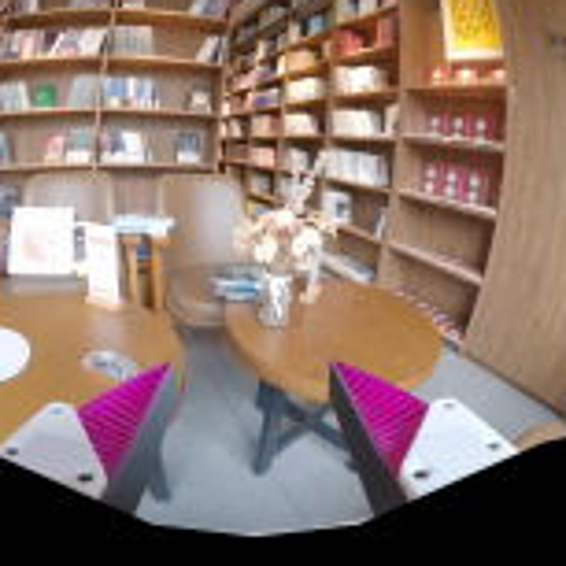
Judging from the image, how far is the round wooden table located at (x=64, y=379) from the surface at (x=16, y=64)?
2.25m.

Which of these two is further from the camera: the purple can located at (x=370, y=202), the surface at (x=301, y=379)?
No purple can visible.

